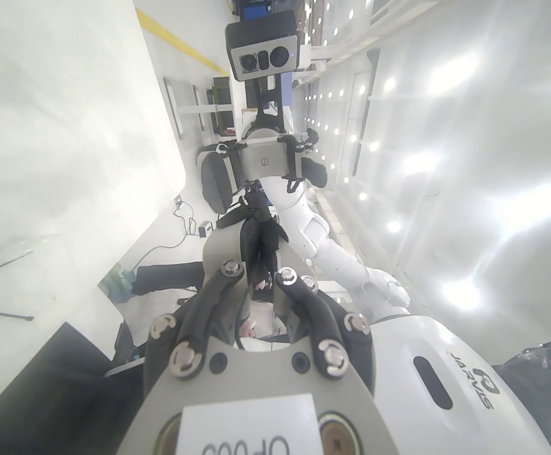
nearer the camera, the spot at (419, 333) or the spot at (232, 300) = The spot at (232, 300).
viewer distance to the spot at (329, 103) = 6.1 m.
farther from lens, the spot at (75, 28) or the spot at (332, 127) = The spot at (332, 127).
the spot at (332, 127) / the spot at (75, 28) distance = 7.1 m.
the spot at (460, 264) depth = 3.4 m.
measured distance the spot at (460, 264) to the spot at (329, 103) = 5.5 m.
